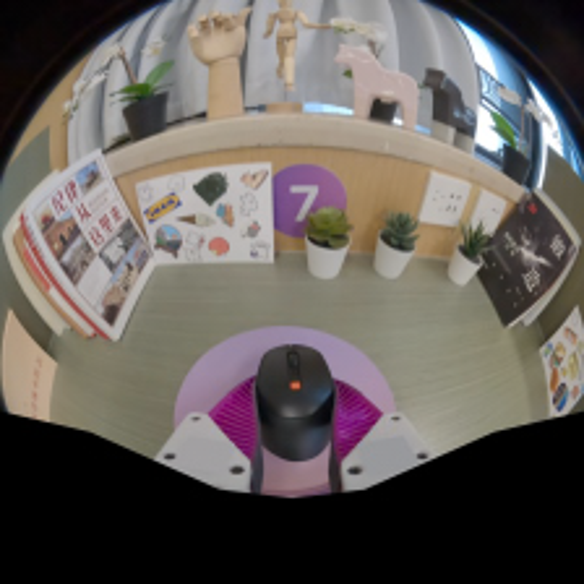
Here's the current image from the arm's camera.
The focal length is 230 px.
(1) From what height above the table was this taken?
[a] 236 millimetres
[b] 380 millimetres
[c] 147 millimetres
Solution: a
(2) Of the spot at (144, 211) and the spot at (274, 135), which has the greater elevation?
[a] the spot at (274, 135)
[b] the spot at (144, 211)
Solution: a
